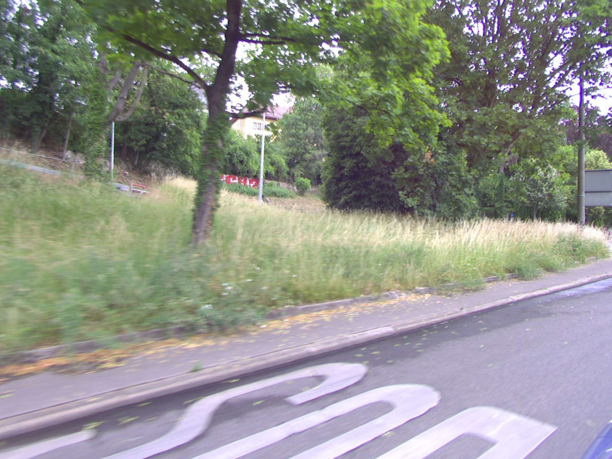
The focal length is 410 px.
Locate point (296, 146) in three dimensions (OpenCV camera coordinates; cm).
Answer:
(-159, -1341, 6782)

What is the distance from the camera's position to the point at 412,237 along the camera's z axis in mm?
11793

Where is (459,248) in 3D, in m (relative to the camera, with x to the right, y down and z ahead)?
(3.93, 0.47, 10.62)

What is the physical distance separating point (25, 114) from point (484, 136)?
109ft

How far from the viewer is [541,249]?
12.8 m

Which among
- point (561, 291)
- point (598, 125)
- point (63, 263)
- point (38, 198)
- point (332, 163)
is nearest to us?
point (63, 263)

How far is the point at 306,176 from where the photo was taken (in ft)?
208

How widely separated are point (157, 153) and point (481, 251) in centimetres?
3900

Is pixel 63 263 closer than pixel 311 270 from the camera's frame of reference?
Yes

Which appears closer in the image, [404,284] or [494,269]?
[404,284]

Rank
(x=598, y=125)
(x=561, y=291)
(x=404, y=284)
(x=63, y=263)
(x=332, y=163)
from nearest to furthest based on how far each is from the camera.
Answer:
1. (x=63, y=263)
2. (x=404, y=284)
3. (x=561, y=291)
4. (x=598, y=125)
5. (x=332, y=163)

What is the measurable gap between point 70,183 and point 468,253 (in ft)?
52.7

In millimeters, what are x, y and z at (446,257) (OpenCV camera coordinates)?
(3538, 683, 10425)

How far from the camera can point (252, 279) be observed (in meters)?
6.88

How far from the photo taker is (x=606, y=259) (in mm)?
17155

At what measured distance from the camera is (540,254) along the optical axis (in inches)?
457

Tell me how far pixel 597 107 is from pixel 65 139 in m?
37.9

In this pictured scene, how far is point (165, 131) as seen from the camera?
45.5m

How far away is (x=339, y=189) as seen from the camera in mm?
30806

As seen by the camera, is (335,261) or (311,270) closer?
(311,270)

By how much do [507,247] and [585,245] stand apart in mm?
7531

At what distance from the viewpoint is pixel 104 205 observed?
13540 mm

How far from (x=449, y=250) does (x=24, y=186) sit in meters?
13.1
